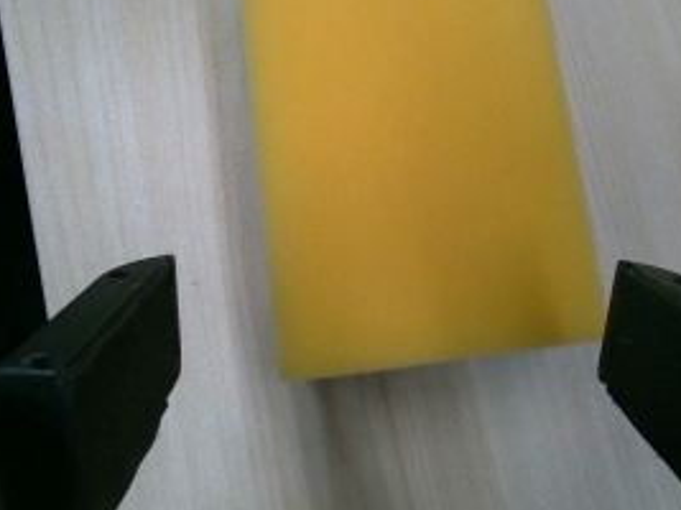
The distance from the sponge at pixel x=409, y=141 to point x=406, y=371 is 6.3 cm.
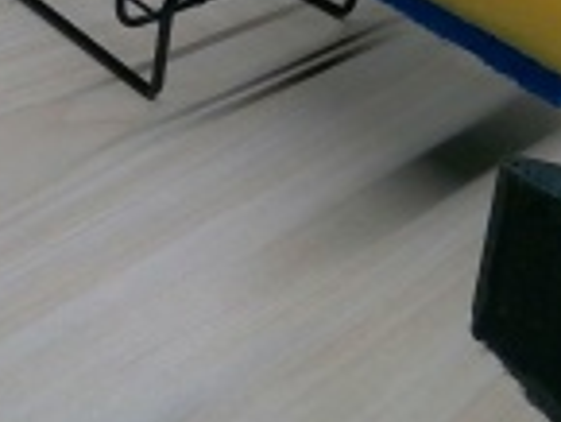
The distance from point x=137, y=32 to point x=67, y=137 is 7.1 cm.
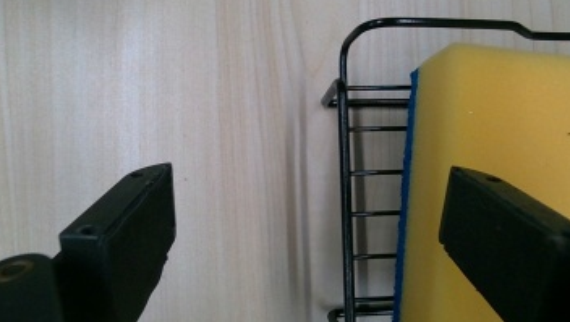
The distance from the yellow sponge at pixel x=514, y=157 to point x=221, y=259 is 13.3 cm.
